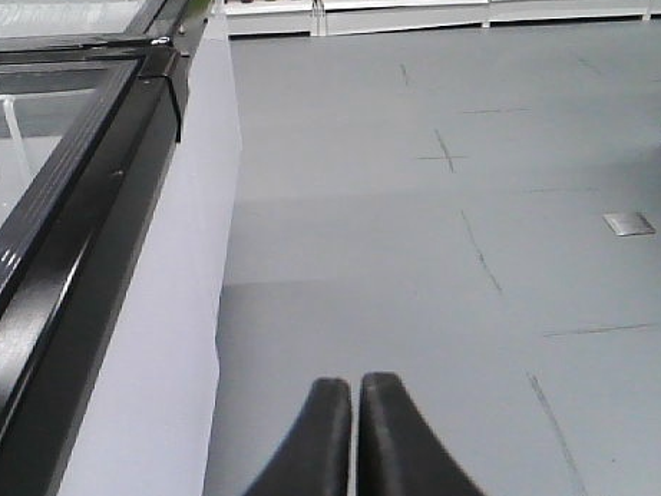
The camera is separated from pixel (429, 337) by 1.67 metres.
The distance of pixel (581, 293) from pixel (301, 382) is about 0.77 metres.
The distance between the lens and pixel (481, 122) is 2.74 metres.
The depth at pixel (581, 293) is 1.79 metres.
Seen from the camera, of pixel (417, 103) and pixel (301, 382) the further one is pixel (417, 103).
